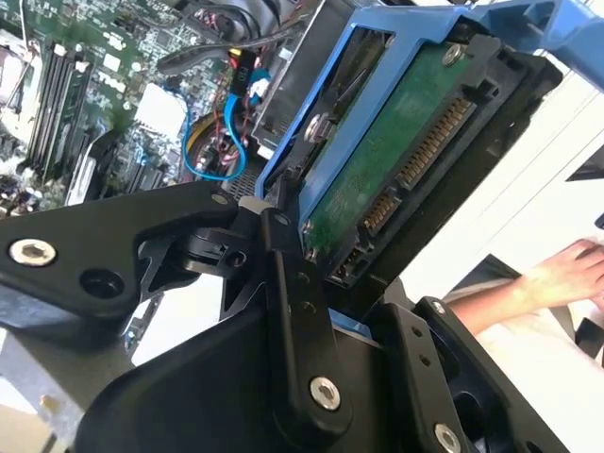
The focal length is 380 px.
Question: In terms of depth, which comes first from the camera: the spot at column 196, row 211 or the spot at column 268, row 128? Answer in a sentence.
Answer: The spot at column 196, row 211 and the spot at column 268, row 128 differ in depth, and the closer of them is the spot at column 196, row 211.

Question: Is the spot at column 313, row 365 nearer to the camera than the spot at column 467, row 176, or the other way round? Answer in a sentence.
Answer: In the depth comparison of the spot at column 467, row 176 and the spot at column 313, row 365, the closer one is the spot at column 313, row 365.

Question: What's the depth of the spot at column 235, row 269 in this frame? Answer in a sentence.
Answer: The photo places the spot at column 235, row 269 at a depth of 10.9 centimeters.

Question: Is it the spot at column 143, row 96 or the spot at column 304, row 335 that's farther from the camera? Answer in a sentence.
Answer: When the spot at column 143, row 96 and the spot at column 304, row 335 are compared by camera distance, the farther is the spot at column 143, row 96.

